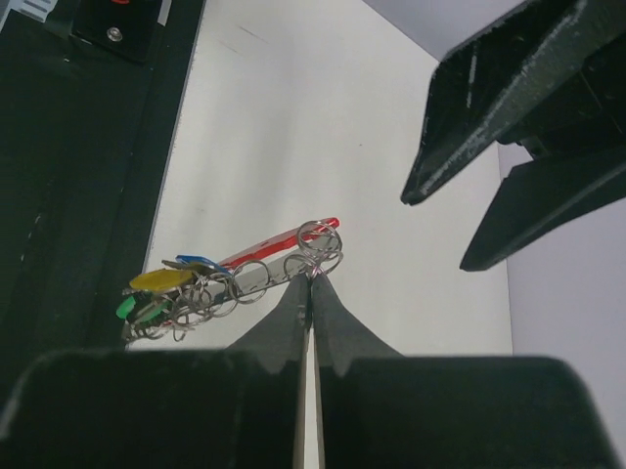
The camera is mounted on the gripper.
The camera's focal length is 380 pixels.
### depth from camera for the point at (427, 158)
6.6 in or so.

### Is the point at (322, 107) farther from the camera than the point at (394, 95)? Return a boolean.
false

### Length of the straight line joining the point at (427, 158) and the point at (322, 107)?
16.9 in

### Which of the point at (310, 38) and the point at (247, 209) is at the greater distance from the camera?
Farther: the point at (310, 38)

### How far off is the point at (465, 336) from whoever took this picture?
Depth: 26.0 in.

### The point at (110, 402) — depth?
Somewhere near 1.2 in.

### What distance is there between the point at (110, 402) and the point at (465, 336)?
The distance is about 27.8 in.

